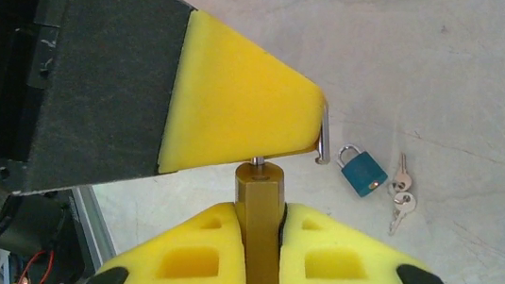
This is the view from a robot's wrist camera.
Query: Could a parallel gripper set to 1.9 inches close around the small blue padlock @ (361, 172)?
Result: Yes.
Query: Tell me which of the small blue padlock @ (361, 172) and the brass padlock @ (260, 192) sits nearer to the lens.
Result: The brass padlock.
Query: Find the real distance, not the image one, between the small blue padlock @ (361, 172) and the brass padlock @ (260, 192). [inches]
Result: 8.1 inches.
